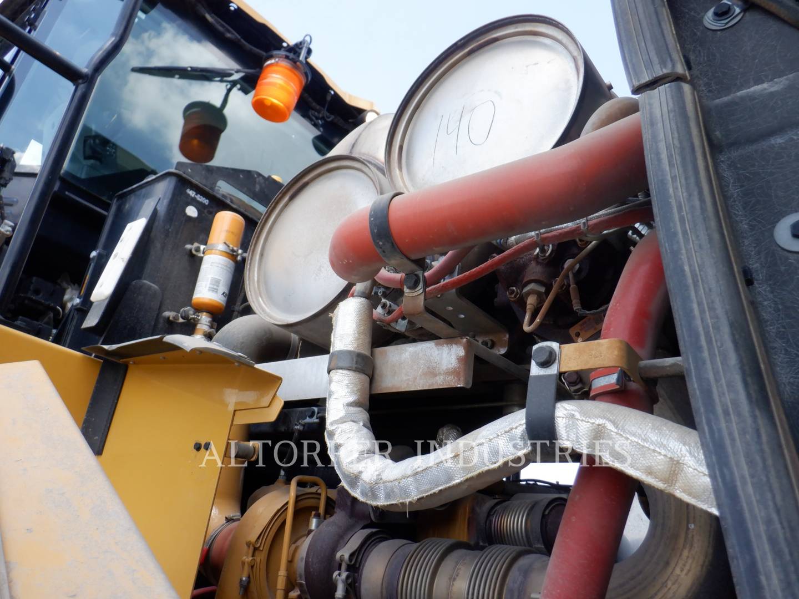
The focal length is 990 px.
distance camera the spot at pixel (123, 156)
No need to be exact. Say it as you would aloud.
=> three hundred twenty-eight centimetres
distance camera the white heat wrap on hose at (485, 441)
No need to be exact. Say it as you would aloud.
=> one hundred forty-nine centimetres
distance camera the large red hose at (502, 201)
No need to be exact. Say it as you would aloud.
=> one hundred fifty-nine centimetres
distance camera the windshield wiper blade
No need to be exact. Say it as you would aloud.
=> three hundred fifty-five centimetres
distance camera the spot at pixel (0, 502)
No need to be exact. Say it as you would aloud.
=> one hundred twenty-nine centimetres
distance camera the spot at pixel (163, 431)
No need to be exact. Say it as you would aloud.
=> two hundred nineteen centimetres
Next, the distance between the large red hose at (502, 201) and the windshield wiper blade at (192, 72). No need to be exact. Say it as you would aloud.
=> two hundred twenty-six centimetres
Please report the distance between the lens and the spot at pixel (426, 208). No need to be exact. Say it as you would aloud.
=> one hundred sixty-nine centimetres
